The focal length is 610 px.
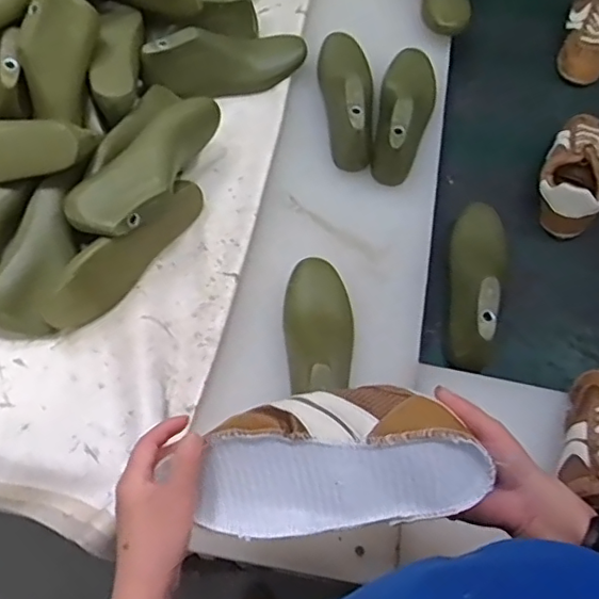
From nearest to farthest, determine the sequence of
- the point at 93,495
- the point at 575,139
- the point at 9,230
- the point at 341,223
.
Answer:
the point at 93,495 → the point at 9,230 → the point at 341,223 → the point at 575,139

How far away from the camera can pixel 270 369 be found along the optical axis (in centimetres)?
72.9

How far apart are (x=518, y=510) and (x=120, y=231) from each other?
0.483m

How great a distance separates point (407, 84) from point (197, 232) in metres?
0.374

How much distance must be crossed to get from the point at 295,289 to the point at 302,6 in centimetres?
55.7

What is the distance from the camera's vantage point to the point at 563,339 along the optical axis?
0.811 m

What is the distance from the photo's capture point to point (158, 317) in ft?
2.382

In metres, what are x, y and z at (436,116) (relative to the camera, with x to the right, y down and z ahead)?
(0.209, -0.279, 0.938)

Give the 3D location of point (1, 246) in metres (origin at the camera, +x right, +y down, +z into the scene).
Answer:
(-0.346, -0.061, 0.715)

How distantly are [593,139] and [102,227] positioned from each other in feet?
2.387

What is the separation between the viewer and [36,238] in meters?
0.683

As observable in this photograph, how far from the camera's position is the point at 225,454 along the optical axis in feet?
1.484

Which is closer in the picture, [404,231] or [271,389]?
[271,389]

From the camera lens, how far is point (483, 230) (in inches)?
33.29

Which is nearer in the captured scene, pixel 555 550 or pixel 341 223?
pixel 555 550

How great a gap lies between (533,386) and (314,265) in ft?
0.956

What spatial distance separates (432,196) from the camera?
2.797 feet

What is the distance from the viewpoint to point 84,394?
0.682 meters

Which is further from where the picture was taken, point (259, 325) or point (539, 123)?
point (539, 123)

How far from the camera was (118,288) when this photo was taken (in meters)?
0.716

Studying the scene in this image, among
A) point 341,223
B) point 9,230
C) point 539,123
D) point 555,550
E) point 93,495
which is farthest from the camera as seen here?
point 539,123

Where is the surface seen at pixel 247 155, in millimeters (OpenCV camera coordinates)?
(-71, -199, 849)

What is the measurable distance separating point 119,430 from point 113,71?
455 mm
